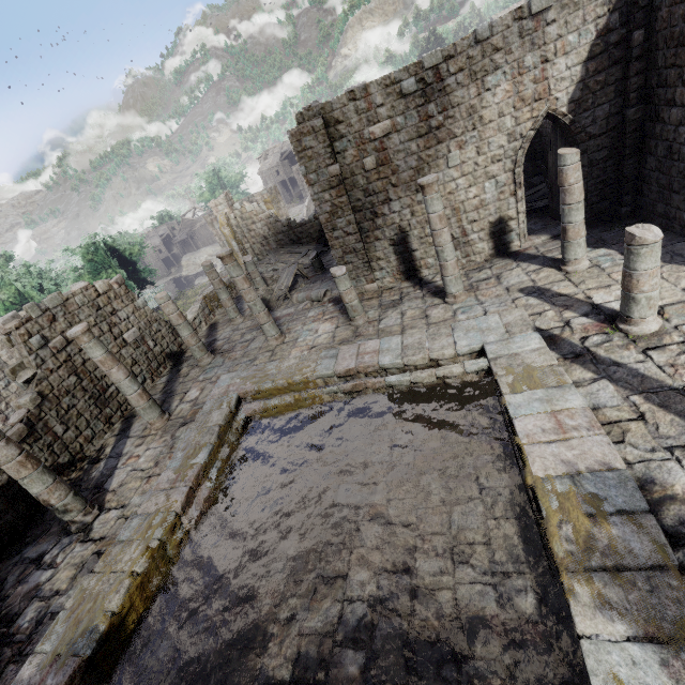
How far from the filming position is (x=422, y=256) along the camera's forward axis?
1366cm

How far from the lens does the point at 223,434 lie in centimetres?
985

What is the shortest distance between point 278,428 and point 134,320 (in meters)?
9.43

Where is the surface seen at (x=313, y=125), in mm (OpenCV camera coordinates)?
(-974, -7169, 11328)

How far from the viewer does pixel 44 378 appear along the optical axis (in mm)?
11133

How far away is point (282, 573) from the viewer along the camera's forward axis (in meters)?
6.19

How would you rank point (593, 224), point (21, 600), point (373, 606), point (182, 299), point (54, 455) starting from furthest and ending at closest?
point (182, 299), point (593, 224), point (54, 455), point (21, 600), point (373, 606)

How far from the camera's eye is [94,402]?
489 inches

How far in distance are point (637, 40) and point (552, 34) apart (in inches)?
83.1

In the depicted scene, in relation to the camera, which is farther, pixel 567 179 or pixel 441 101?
pixel 441 101

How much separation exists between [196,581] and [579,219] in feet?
41.5

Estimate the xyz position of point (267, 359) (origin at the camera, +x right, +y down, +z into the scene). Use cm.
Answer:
(-281, 62, 1277)

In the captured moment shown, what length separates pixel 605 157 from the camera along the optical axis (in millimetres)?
11000

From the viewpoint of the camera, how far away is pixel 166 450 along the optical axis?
411 inches

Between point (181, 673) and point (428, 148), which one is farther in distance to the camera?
point (428, 148)

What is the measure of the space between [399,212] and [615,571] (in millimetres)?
11645

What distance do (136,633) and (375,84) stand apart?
1507 cm

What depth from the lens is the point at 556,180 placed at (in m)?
12.6

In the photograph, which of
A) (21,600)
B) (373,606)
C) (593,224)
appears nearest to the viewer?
(373,606)

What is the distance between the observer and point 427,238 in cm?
1323

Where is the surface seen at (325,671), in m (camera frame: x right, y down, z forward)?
(-0.23, 4.58, 4.76)

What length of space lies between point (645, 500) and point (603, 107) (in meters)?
11.4
